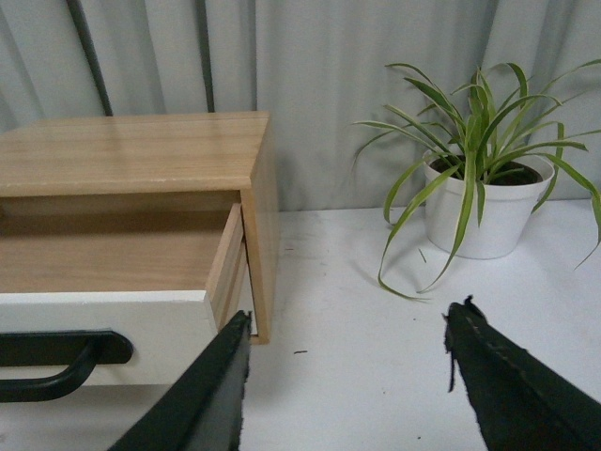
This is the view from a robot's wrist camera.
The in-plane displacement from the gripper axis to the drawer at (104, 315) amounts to 126mm to the left and 86mm down.
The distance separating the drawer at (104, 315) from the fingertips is 178mm.
